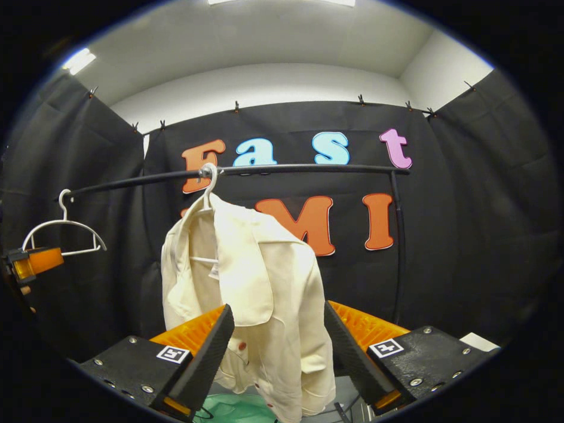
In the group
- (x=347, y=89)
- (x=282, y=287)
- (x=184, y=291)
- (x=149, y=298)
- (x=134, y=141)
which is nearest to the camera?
(x=282, y=287)

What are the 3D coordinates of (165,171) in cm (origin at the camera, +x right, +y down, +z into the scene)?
(-79.2, -32.1, 110.5)

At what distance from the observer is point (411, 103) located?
47.65 inches

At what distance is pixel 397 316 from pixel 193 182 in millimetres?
1210

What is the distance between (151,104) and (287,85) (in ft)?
4.784

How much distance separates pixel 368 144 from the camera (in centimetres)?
107.0

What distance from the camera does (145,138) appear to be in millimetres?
1196

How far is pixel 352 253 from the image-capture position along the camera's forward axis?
0.910m

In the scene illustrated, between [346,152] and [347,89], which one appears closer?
[346,152]

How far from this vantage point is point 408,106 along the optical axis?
1.152 m

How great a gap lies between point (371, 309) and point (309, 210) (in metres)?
0.736

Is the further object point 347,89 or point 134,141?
point 347,89

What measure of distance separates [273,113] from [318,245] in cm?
104.4

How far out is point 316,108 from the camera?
1183 millimetres

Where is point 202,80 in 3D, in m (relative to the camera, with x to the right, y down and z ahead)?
(-0.800, -1.565, 1.408)

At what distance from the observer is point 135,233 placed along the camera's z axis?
880 millimetres

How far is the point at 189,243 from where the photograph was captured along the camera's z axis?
0.356 meters
